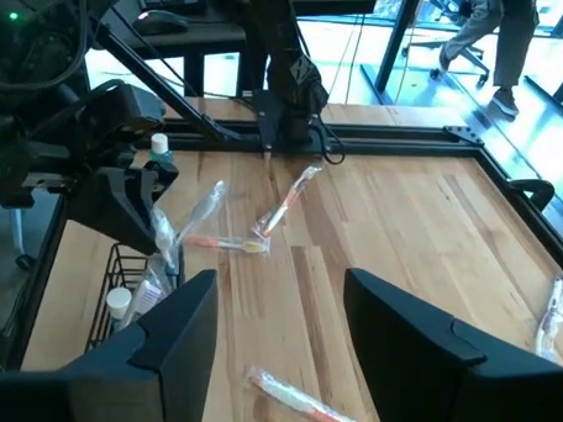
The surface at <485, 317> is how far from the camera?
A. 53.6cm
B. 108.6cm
A.
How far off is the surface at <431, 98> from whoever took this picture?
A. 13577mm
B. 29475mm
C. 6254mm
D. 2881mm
D.
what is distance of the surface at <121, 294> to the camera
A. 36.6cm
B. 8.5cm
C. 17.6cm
A.
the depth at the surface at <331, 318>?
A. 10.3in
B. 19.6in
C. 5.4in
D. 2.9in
B.
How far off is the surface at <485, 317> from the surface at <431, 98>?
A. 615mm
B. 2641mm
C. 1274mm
B.
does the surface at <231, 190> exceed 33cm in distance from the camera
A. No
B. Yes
B.
